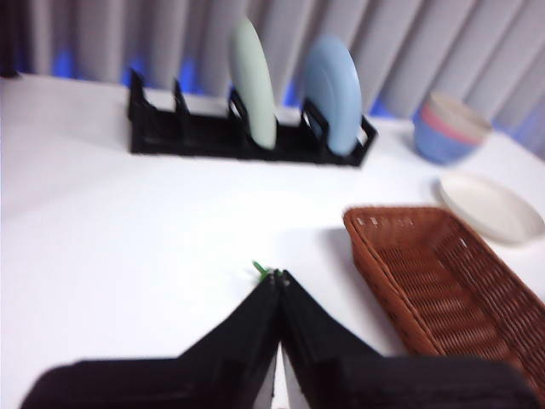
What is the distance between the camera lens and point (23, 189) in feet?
1.43

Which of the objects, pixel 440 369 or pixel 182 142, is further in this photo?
pixel 182 142

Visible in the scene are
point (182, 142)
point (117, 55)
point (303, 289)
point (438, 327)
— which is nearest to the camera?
point (303, 289)

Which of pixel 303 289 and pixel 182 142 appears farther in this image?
pixel 182 142

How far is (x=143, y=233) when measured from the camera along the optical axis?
1.439 ft

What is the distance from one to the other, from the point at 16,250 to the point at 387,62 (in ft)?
2.53

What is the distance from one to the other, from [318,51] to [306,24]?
0.462 feet

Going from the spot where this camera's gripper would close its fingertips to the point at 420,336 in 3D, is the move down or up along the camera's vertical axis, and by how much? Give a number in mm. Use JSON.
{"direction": "down", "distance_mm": 93}

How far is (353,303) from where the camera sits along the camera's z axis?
44.6 cm

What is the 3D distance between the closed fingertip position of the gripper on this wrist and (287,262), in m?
0.34

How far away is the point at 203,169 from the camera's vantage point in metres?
0.57

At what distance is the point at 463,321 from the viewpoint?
0.44 meters

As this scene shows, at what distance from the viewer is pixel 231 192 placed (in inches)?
21.54

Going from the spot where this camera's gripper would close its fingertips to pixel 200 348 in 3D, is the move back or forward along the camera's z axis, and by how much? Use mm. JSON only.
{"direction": "back", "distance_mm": 50}

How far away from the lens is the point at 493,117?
107.1cm

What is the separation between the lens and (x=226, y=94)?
2.548 ft

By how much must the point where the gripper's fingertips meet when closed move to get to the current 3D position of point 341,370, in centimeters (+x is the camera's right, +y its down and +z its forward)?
(0.9, -0.3, -7.8)

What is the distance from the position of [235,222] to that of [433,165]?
1.678ft

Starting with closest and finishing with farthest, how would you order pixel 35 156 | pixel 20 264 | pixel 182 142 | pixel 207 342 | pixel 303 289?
pixel 207 342 → pixel 303 289 → pixel 20 264 → pixel 35 156 → pixel 182 142

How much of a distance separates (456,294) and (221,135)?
409 mm

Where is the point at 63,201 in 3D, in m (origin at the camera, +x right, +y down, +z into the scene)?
(-0.244, -0.004, 0.441)

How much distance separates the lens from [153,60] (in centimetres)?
71.4

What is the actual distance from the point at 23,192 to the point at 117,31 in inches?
13.67

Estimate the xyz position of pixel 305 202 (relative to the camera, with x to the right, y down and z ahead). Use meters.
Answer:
(0.040, -0.004, 0.579)

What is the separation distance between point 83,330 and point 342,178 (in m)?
0.46

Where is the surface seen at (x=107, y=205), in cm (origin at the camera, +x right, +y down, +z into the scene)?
(-20.1, 0.1, 45.7)
